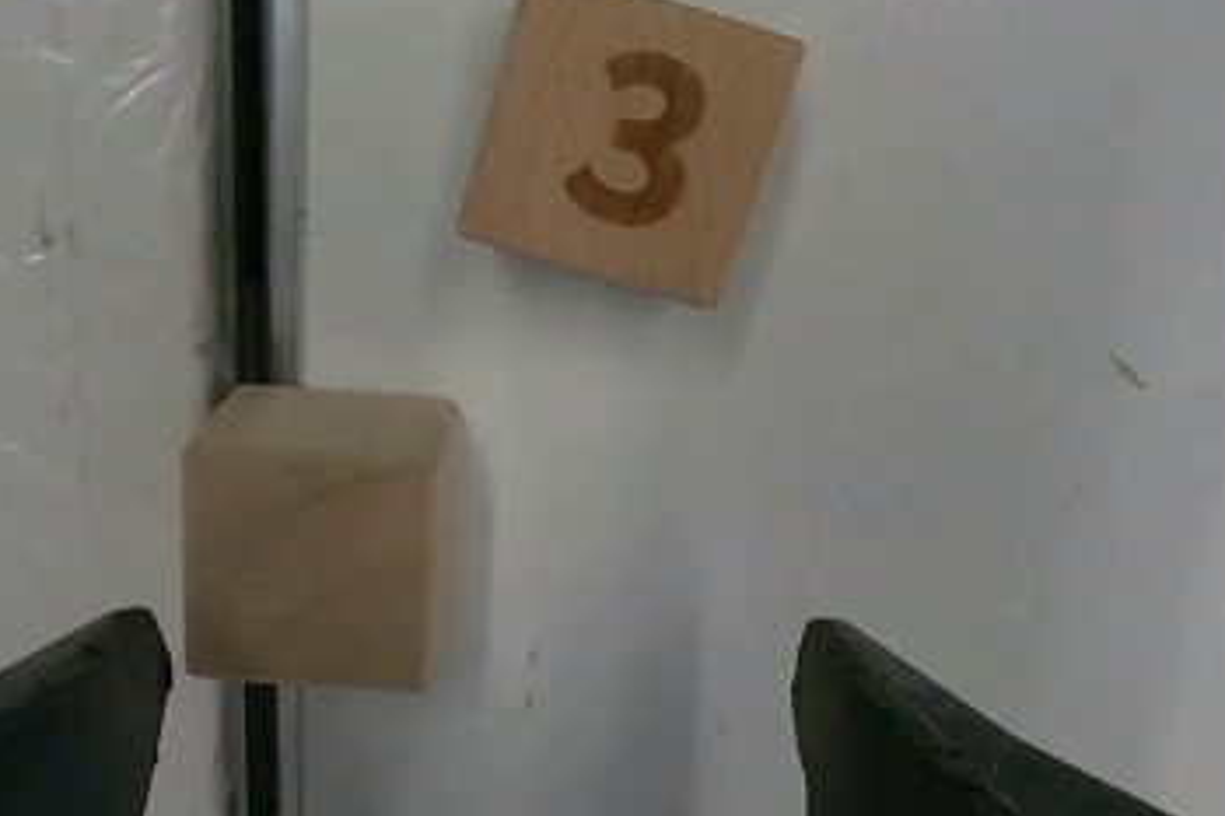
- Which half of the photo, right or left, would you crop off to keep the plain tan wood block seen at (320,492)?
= right
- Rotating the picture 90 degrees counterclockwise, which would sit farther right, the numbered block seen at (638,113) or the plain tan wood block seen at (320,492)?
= the plain tan wood block
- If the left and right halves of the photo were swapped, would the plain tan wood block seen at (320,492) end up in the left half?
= no
